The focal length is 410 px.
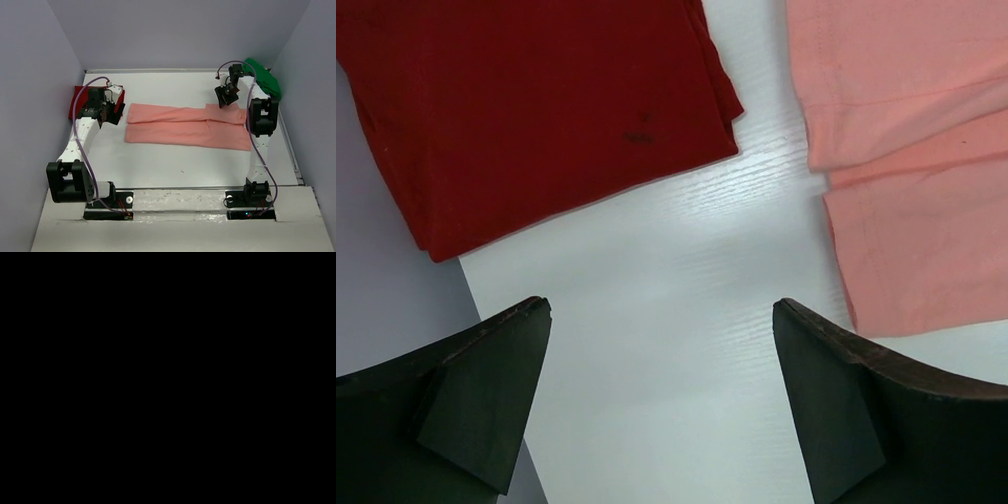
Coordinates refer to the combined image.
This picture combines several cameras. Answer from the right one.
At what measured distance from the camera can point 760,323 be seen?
283 millimetres

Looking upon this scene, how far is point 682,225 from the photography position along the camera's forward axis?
0.287m

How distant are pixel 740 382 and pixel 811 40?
0.738ft

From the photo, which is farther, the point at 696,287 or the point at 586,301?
the point at 586,301

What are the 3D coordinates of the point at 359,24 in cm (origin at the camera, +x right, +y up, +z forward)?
(-23.4, 17.3, 30.2)

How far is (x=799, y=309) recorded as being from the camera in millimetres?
126

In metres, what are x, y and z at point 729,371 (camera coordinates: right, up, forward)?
(0.039, -0.081, 0.296)

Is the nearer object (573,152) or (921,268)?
(921,268)

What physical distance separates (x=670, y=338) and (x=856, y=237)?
145 mm

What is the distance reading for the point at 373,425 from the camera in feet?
0.210

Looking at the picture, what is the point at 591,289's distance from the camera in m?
0.317

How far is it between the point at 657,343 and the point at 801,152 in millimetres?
167

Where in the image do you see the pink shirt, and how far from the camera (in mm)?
(908, 157), 236 mm

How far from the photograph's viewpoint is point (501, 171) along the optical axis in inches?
11.43

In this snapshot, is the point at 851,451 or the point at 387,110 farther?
the point at 387,110

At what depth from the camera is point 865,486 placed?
78mm

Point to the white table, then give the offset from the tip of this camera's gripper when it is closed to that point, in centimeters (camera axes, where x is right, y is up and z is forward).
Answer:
[652, 264], offset (-1.0, 1.2, 14.9)

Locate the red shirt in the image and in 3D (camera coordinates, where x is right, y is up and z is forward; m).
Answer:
[547,105], at (-0.084, 0.100, 0.268)

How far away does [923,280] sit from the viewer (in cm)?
24.2

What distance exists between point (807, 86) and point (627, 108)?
0.347ft
